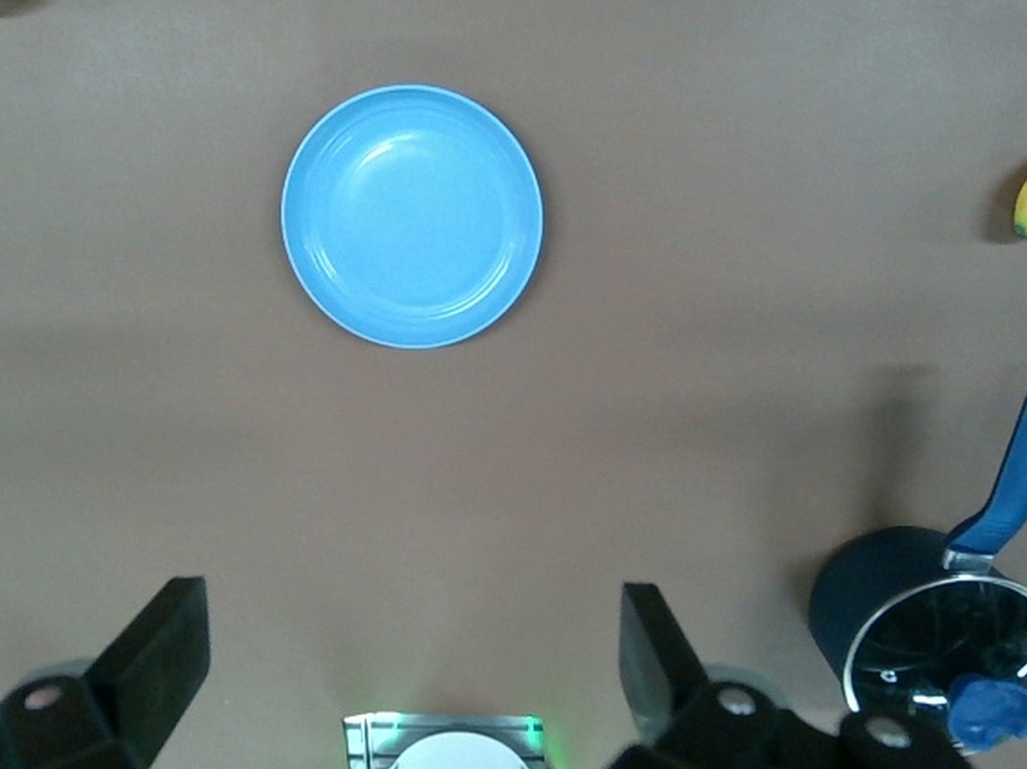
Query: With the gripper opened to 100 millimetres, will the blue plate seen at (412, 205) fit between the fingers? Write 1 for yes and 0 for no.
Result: 0
